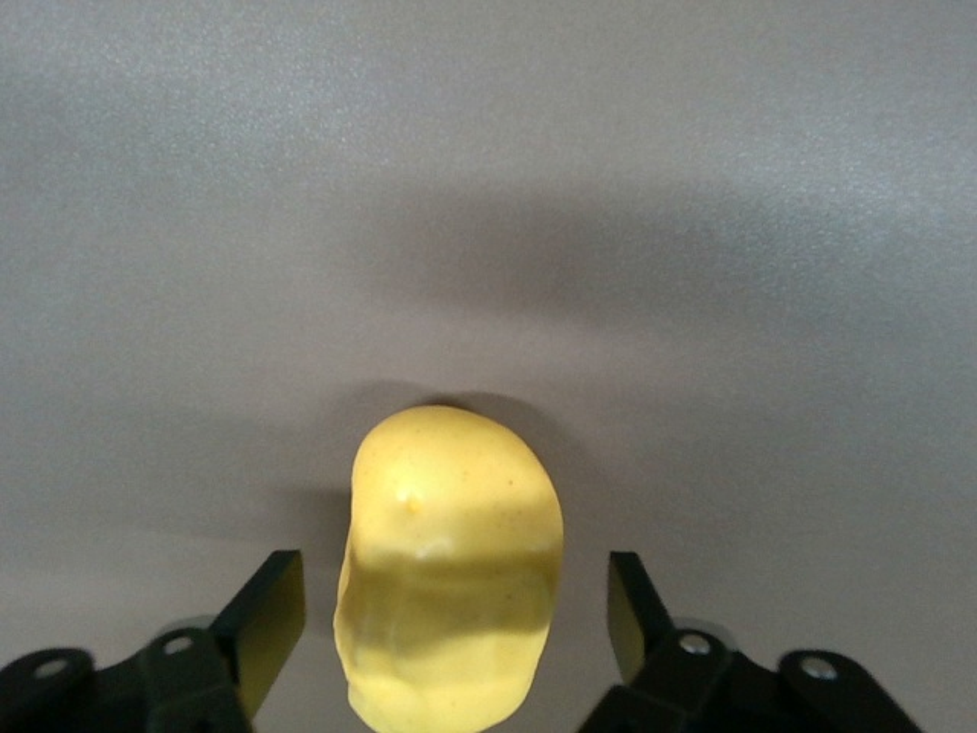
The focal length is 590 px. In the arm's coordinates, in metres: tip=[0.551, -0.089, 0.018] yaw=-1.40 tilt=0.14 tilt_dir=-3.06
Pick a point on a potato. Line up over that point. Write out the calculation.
Potato: at (449, 565)
Spot straight below the gripper: (456, 596)
Offset right in the image ≈ 0.002 m
Offset up in the image ≈ 0.028 m
Image right, in the arm's axes = (cos(yaw), sin(yaw)) = (cos(-1.40), sin(-1.40)) = (0.170, -0.985)
Image up, in the arm's axes = (-sin(yaw), cos(yaw)) = (0.985, 0.170)
Move = offset right * image right + offset up * image up = 0.002 * (0.170, -0.985) + 0.028 * (0.985, 0.170) = (0.028, 0.003) m
Goal = tip + move = (0.551, -0.089) + (0.028, 0.003) = (0.579, -0.086) m
Distance to move = sqrt(0.028^2 + 0.003^2) = 0.028 m
Already lined up (within 0.02 m)? 0.028 >= 0.02, so no
